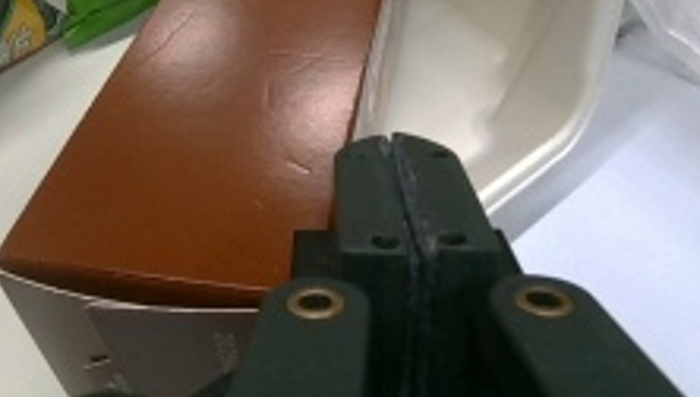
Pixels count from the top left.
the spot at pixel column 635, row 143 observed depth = 23 cm
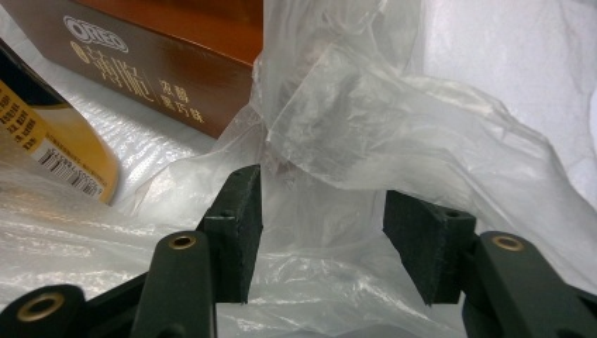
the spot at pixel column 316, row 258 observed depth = 10 cm
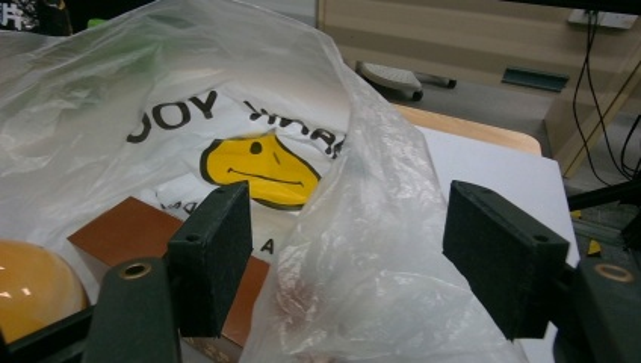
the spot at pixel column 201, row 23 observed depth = 19 cm
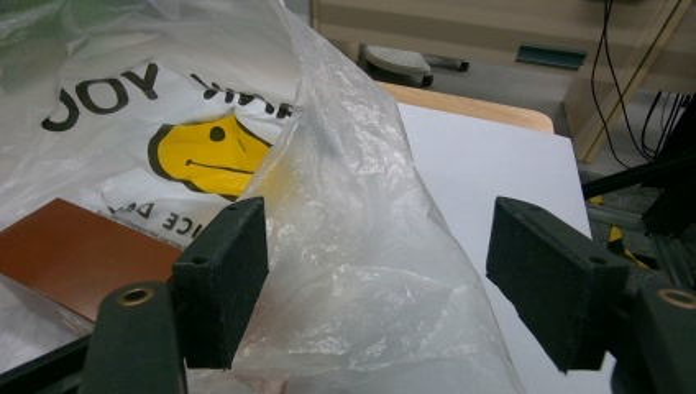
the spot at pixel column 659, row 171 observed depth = 104 cm
